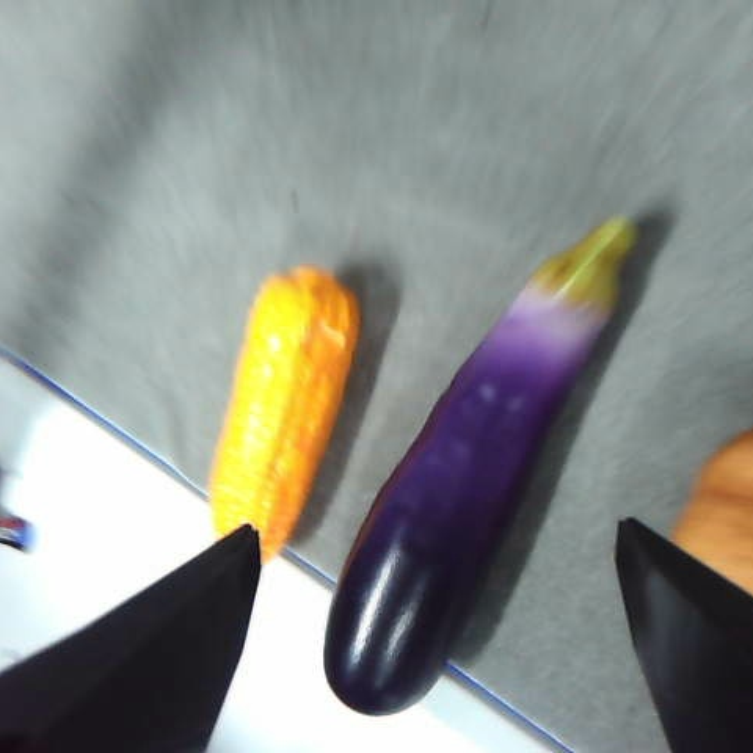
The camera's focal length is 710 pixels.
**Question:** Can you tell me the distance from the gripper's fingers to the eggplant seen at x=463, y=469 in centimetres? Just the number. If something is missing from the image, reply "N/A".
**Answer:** 12.6

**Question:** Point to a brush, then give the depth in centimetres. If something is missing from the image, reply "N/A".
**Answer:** N/A

